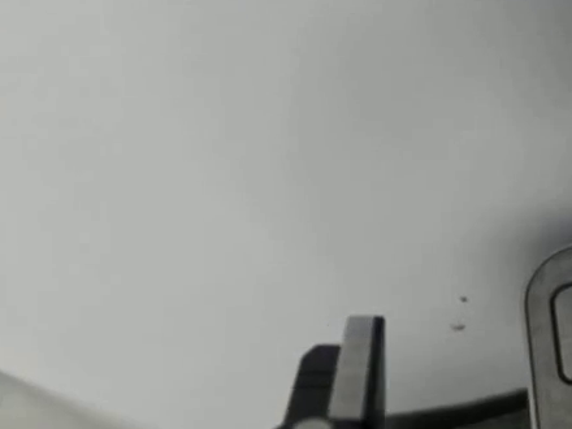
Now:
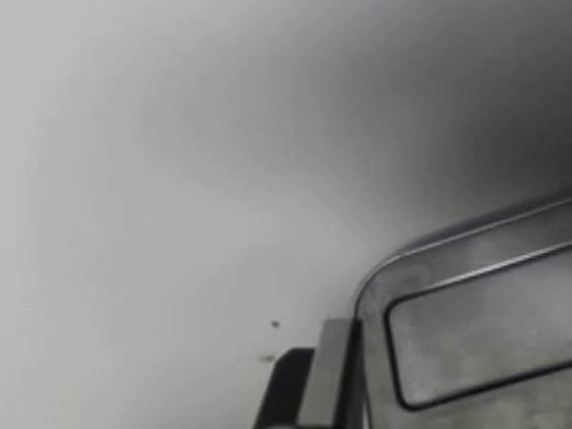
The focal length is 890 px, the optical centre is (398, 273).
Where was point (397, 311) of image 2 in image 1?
[561, 296]
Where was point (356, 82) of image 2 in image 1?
[521, 104]
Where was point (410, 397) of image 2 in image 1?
[569, 372]
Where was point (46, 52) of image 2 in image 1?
[271, 98]
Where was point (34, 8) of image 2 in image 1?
[262, 67]
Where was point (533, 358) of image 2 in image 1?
out of view
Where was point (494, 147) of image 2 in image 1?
out of view
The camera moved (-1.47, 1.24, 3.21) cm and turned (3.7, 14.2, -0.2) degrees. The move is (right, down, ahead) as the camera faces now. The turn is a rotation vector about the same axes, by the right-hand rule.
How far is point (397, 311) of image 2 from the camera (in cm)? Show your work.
Match in image 1: (561, 296)
Lens distortion: small
Without the rotation = (561, 296) rotated by (-3.7, -14.2, 0.2) degrees = (338, 353)
Parallax in x = 338 - 397 = -59 px
Pixels from centre = 338 - 398 = -60 px
Depth = (focal length × move right - pixels from centre × move ahead) / parallax = (890 × (-1.47) - (-60) × 3.21) / (-59) = (-1308.3 - (-192.6)) / (-59) = -1115.7 / (-59) = 18.9 cm
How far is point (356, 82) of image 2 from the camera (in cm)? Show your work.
Match in image 1: (521, 104)
Lens distortion: small
Without the rotation = (521, 104) rotated by (-3.7, -14.2, 0.2) degrees = (300, 164)
Parallax in y = 164 - 82 = 82 px
Pixels from centre = 164 - 273 = -109 px
Depth = (focal length × move down - pixels from centre × move ahead) / parallax = (890 × 1.24 - (-109) × 3.21) / 82 = (1103.6 - (-349.89)) / 82 = 1453.49 / 82 = 17.7 cm
